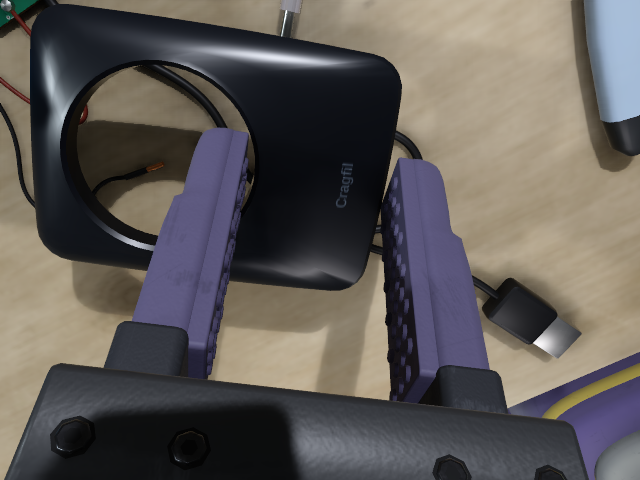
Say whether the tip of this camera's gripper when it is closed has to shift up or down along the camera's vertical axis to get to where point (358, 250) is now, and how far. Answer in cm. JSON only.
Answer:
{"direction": "down", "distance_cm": 1.9}

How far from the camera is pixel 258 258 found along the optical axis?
0.440ft

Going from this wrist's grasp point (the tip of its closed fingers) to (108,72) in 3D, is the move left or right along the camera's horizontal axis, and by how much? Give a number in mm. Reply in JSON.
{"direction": "left", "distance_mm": 44}

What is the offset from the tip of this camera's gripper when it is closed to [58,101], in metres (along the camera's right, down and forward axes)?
(-0.055, -0.013, -0.012)

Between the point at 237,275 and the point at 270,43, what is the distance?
0.06m

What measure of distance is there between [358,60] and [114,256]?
7.3 cm

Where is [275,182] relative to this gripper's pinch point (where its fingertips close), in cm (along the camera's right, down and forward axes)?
(-1.0, 0.3, -0.3)

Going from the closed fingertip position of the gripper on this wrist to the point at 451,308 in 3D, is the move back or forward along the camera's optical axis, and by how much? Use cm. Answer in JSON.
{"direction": "back", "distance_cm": 3.3}

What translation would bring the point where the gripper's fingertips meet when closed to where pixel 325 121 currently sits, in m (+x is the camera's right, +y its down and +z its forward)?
(0.002, -0.010, -0.006)

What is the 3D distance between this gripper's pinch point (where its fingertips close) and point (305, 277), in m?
0.03

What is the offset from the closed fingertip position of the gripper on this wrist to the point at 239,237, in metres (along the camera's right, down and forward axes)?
(-0.019, 0.015, 0.002)

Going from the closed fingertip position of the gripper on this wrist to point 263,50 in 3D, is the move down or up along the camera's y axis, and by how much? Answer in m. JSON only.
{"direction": "up", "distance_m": 0.024}

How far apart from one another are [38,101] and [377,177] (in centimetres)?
7.7

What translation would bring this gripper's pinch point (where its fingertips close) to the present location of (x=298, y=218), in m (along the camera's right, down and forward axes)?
(-0.005, 0.011, 0.001)

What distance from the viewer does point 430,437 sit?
69mm

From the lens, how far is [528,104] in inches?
6.34

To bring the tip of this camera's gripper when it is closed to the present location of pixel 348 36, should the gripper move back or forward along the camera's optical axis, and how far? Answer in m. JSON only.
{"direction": "forward", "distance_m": 0.023}

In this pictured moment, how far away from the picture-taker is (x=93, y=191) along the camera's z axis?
0.16m

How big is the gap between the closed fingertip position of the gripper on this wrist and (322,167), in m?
0.003

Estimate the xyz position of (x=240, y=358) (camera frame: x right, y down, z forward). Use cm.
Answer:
(-2.7, 4.0, 18.8)
